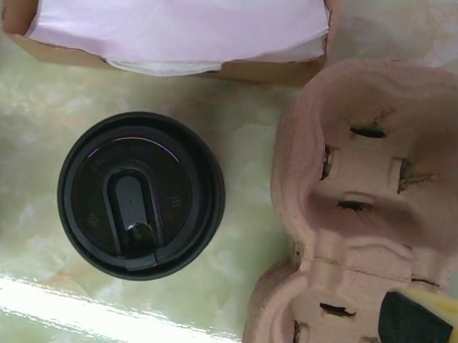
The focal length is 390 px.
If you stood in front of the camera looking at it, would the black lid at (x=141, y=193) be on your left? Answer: no
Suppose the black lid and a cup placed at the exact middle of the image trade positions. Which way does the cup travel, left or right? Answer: left
